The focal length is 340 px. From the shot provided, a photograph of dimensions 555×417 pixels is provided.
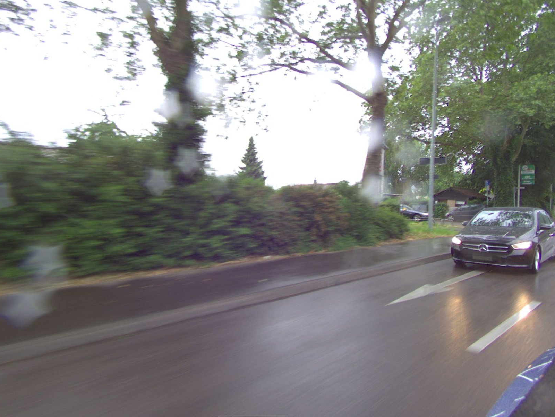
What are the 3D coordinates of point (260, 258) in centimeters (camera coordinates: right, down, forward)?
(-44, 122, 882)

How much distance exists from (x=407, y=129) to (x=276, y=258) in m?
31.5

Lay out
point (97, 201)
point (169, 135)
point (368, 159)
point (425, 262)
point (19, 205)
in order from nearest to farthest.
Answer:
point (19, 205) → point (97, 201) → point (169, 135) → point (425, 262) → point (368, 159)

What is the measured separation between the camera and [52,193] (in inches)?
218

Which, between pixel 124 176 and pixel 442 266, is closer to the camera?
pixel 124 176

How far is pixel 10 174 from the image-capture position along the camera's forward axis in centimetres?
522

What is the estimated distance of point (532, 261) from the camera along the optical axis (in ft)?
27.1

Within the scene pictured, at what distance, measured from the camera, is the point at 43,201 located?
5545 millimetres

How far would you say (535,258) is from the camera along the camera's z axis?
8.35 metres

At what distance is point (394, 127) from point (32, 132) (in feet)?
101

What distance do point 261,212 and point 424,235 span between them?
923 centimetres

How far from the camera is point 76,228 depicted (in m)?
5.76

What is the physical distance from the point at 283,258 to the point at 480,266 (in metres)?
4.73

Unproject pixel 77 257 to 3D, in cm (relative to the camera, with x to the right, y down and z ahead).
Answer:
(-370, 87, 611)

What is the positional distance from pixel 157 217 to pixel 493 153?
111 feet

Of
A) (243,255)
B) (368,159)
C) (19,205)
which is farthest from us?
(368,159)

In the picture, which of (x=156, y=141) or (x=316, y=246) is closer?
(x=156, y=141)

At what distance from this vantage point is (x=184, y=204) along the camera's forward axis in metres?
7.55

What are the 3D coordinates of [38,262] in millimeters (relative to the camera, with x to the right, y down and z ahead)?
(-4075, 895, 5599)

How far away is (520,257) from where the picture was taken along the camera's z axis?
27.2ft

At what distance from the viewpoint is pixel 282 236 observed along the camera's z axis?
9.35m

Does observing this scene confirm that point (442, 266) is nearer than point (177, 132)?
No

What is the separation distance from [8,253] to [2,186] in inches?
42.3
